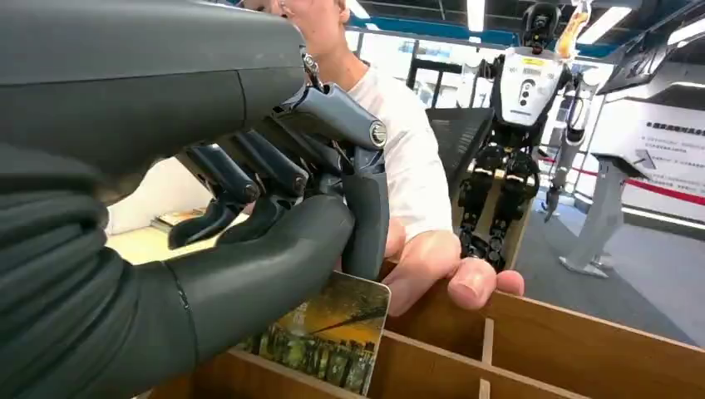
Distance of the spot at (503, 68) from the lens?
1.723 m
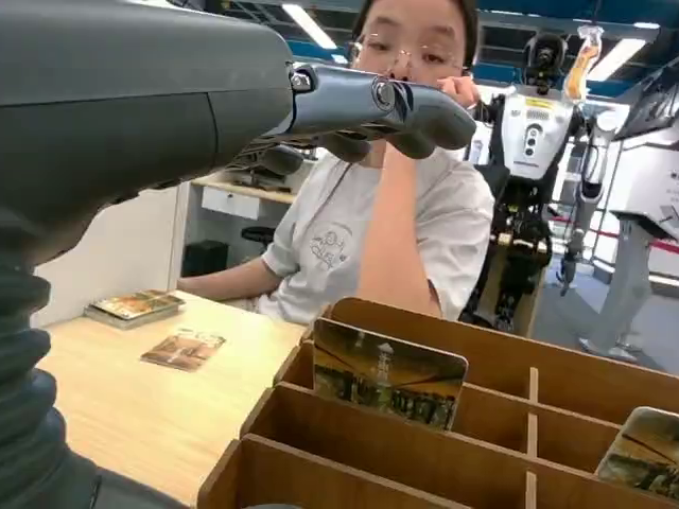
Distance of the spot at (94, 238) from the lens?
0.473 m
